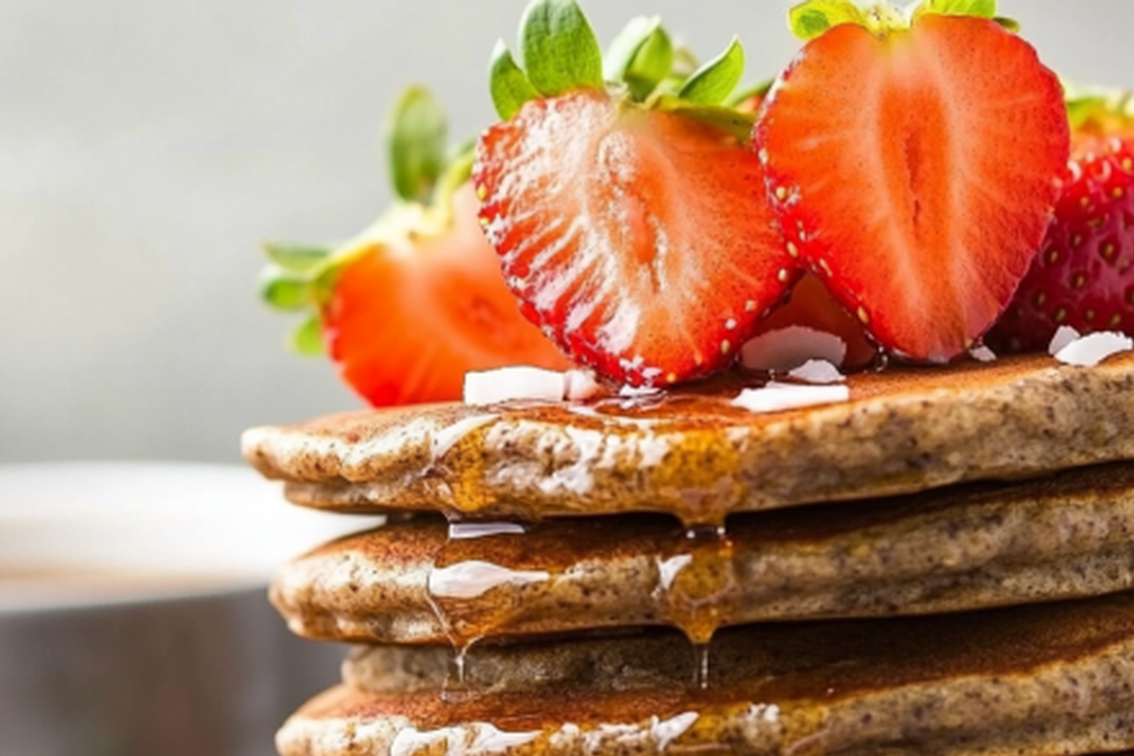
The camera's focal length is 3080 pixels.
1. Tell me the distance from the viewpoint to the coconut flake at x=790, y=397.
0.319 meters.
